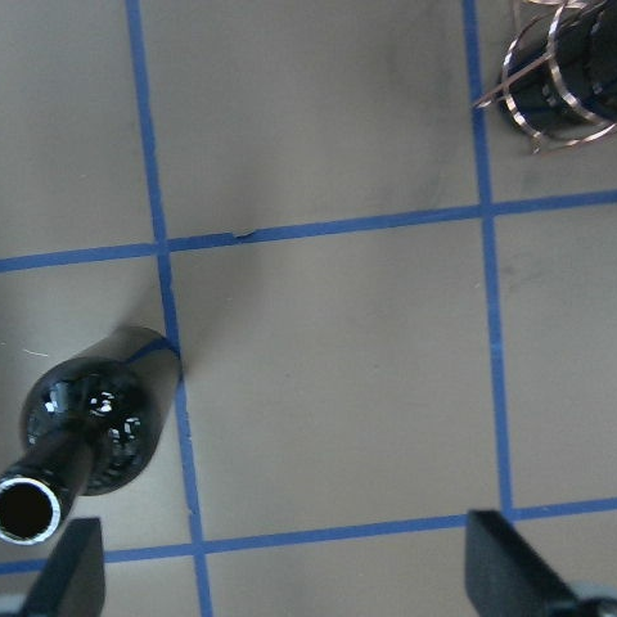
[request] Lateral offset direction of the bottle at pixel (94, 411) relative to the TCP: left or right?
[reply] The answer is left.
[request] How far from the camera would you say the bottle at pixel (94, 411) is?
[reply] Close to 28.7 centimetres.
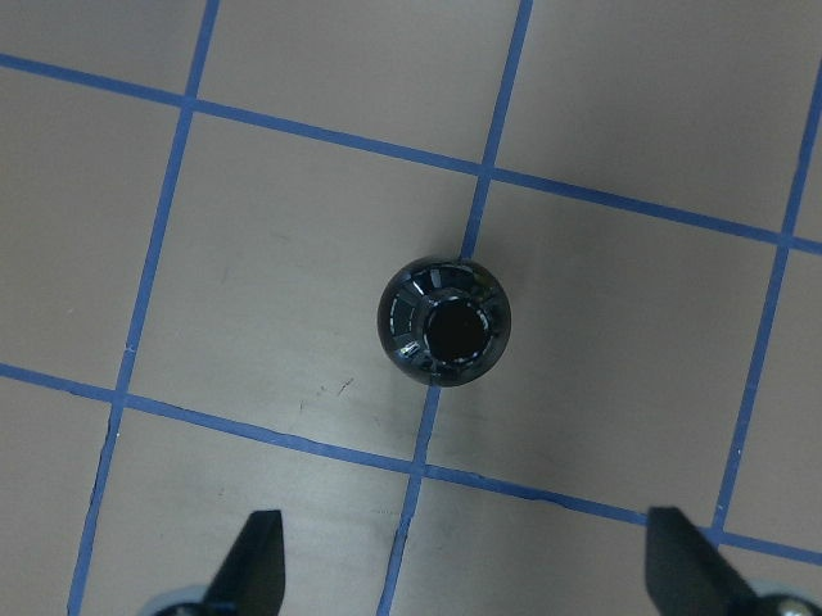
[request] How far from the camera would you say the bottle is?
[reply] Close to 22.1 centimetres.
